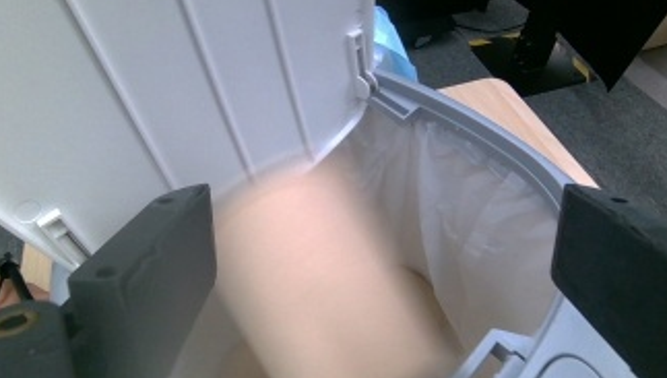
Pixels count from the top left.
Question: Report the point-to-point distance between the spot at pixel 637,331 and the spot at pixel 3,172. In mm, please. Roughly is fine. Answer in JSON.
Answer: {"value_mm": 164}

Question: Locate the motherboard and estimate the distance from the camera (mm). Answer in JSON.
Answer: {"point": null, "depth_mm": null}

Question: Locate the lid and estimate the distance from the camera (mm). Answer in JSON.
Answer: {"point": [145, 58], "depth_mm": 150}

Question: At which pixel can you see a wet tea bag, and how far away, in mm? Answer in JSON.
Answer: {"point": null, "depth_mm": null}

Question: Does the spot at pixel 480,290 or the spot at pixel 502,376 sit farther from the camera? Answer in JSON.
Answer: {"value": "spot at pixel 480,290"}

